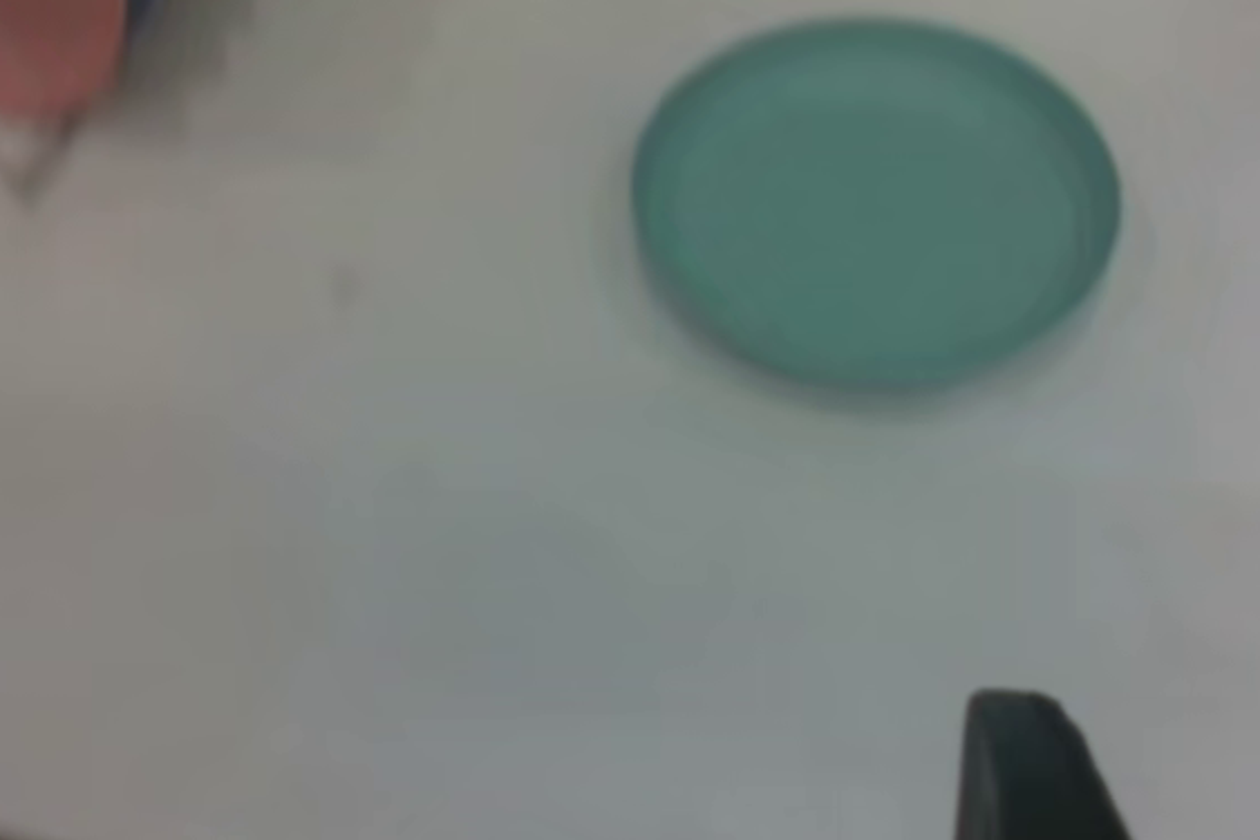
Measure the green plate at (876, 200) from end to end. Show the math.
Physical span ≈ 20.1 cm
Edge pixels: (634, 203), (1120, 203)
Span in pixels = 1120 - 634 = 486 px
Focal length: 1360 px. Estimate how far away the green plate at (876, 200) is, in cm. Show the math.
Distance = focal length * physical span / span in pixels = 1360 * 20.1 / 486 = 56.2 cm
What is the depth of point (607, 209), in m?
0.59
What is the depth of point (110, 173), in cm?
61.2
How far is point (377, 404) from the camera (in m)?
0.54
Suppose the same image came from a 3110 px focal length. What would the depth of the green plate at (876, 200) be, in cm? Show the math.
Distance = focal length * physical span / span in pixels = 3110 * 20.1 / 486 = 128.6 cm
